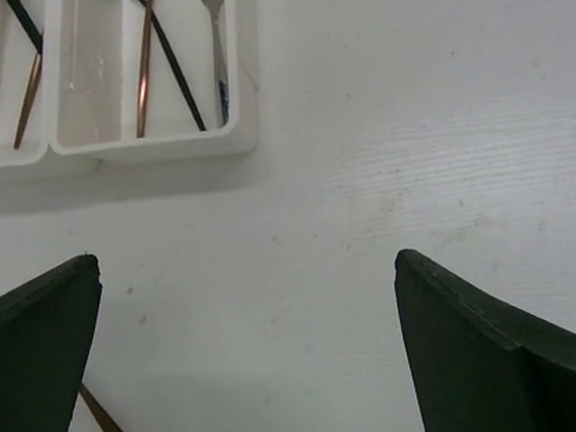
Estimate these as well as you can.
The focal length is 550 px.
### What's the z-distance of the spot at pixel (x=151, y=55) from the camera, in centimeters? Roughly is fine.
Approx. 48 centimeters.

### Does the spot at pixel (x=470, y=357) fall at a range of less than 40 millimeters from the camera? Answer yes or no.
No.

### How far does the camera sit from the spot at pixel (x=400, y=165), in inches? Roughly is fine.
Approx. 17 inches.

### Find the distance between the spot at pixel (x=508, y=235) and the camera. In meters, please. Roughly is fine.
Approx. 0.40 meters.

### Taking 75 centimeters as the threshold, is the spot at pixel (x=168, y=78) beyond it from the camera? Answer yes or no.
No.

